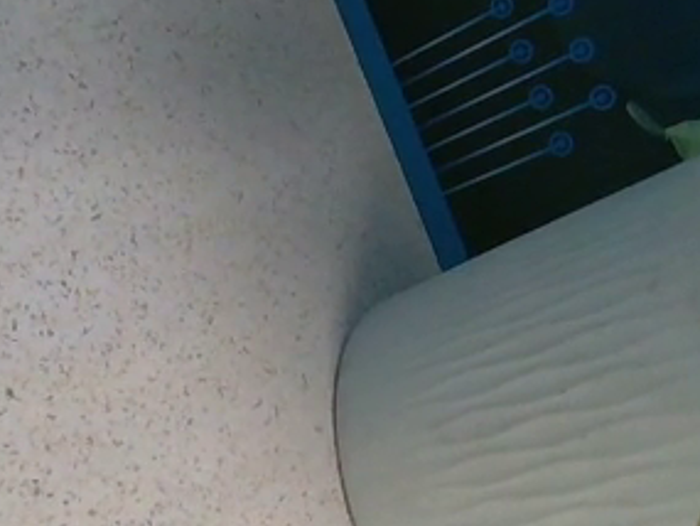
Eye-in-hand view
pixel (13, 8) camera range (cm) = 42.7
pixel (548, 11) depth value (cm) = 70.4
d_depth(pixel (342, 315), pixel (568, 335)) (cm) = 11.0
closest to lens, pixel (364, 271) or pixel (119, 306) = pixel (119, 306)
camera range to pixel (315, 333) (cm) = 53.9
